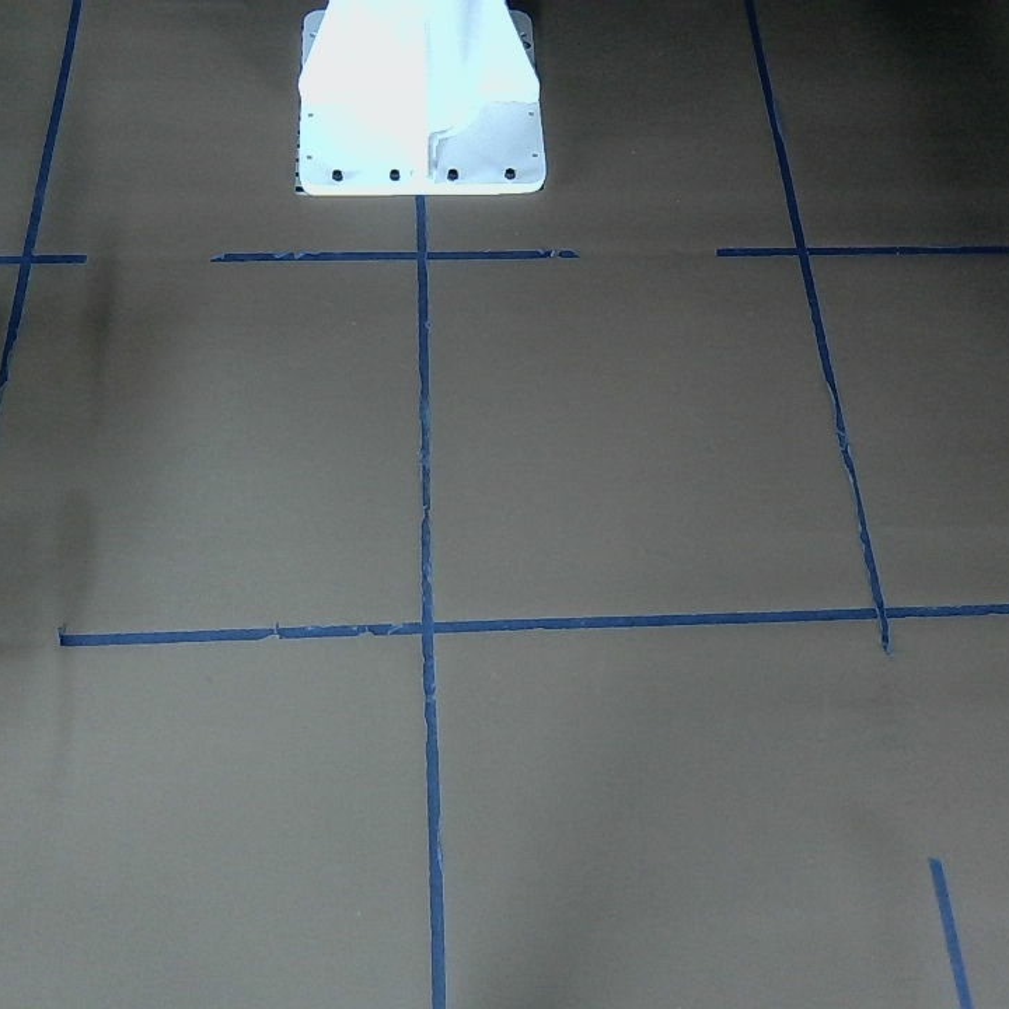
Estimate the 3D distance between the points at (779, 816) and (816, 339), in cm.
47.0
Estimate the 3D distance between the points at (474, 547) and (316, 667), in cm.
17.3
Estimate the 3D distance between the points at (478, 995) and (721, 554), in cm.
41.9
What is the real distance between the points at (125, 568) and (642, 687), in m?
0.459
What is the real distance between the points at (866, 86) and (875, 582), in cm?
61.8
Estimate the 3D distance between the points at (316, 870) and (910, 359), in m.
0.736
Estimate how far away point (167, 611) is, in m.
0.832
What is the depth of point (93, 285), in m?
0.964
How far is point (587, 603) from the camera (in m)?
0.847
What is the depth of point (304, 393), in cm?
92.2
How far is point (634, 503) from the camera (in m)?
0.890
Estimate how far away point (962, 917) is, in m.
0.755
